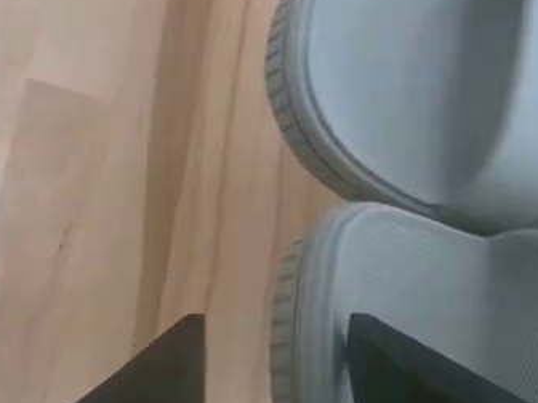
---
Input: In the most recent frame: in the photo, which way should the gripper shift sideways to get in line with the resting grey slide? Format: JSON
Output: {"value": "right"}
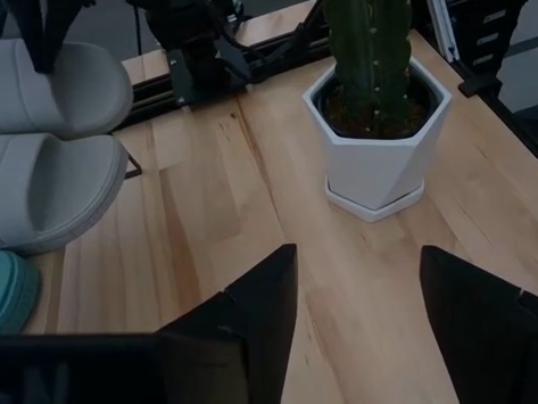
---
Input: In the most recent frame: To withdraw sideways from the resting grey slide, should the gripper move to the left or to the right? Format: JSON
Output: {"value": "right"}
